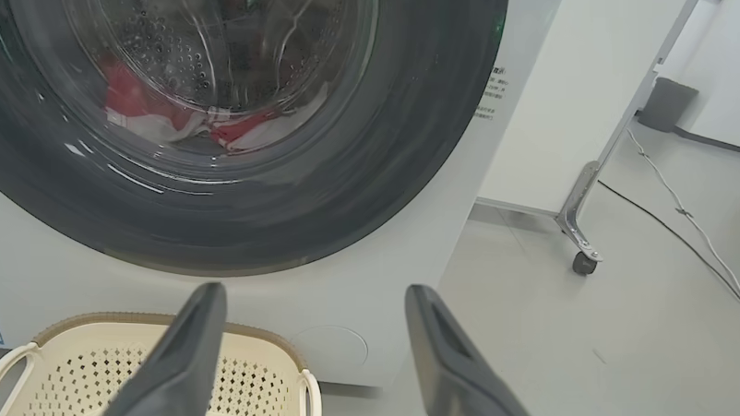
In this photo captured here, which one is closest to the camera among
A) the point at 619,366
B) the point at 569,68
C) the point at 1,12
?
the point at 1,12

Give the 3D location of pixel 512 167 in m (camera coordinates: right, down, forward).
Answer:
(0.370, -0.101, 1.244)

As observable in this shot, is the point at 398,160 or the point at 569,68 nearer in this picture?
the point at 398,160

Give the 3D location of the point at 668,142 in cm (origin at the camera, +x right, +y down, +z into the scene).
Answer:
(194.3, -41.9, 317.1)

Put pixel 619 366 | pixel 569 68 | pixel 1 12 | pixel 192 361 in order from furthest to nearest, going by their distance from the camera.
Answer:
1. pixel 569 68
2. pixel 619 366
3. pixel 1 12
4. pixel 192 361

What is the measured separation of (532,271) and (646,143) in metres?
2.294

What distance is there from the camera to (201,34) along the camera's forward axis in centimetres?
45.3

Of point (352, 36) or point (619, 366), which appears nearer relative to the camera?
point (352, 36)

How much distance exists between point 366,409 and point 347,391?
0.130ft

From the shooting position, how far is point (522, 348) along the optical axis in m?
0.886

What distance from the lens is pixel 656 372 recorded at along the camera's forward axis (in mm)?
939

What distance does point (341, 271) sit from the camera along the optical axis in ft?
1.712

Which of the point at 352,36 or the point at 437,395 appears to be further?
the point at 352,36

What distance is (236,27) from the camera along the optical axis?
448 mm

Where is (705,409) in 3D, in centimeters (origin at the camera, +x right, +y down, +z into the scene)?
(64.4, 38.6, 87.7)

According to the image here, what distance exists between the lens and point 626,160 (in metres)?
2.465

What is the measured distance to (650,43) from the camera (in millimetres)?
1095

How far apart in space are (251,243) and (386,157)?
0.505 feet

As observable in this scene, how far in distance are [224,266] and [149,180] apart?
0.365ft

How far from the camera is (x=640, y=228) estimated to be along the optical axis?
5.458 feet

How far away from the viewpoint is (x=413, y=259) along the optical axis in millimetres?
526

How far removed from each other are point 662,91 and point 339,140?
3.502m

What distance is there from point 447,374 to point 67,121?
45.1 centimetres
